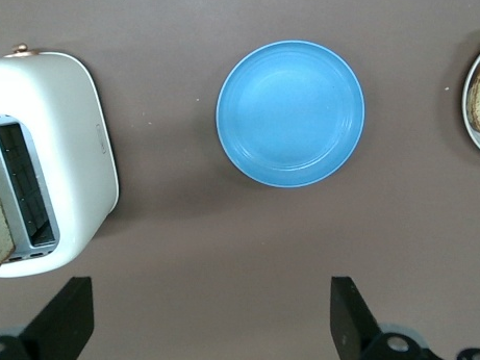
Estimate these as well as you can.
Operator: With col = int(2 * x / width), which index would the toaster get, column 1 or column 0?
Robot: column 0
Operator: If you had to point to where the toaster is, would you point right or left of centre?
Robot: left
